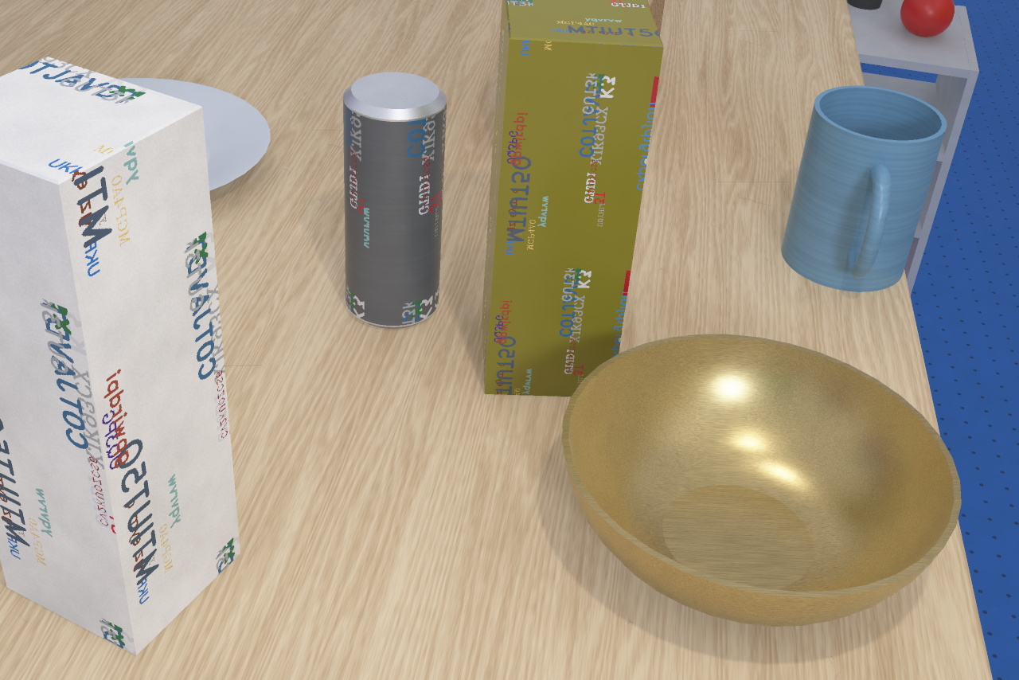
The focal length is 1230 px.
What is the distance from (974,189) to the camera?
287.6 centimetres

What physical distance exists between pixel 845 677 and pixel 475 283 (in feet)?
1.065

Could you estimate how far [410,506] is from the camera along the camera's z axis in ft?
1.893

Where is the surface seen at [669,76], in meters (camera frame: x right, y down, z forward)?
(0.131, -0.215, 1.006)

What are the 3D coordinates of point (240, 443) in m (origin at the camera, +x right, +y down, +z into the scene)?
(-0.132, 0.051, 0.605)

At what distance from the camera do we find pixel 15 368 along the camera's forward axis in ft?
1.420

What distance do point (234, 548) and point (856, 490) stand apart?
28.7 cm

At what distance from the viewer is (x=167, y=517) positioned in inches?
19.03

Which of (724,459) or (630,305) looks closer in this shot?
(724,459)

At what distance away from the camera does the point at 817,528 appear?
0.577 metres

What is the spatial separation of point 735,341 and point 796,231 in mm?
181

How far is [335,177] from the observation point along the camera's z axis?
83.0cm

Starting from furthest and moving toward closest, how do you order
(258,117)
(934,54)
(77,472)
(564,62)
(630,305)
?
(934,54) > (258,117) > (630,305) > (564,62) > (77,472)

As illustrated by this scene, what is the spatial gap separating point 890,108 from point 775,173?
0.419 ft

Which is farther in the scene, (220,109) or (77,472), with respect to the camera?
(220,109)

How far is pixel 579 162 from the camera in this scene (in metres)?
0.571

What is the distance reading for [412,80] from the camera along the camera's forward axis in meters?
0.644
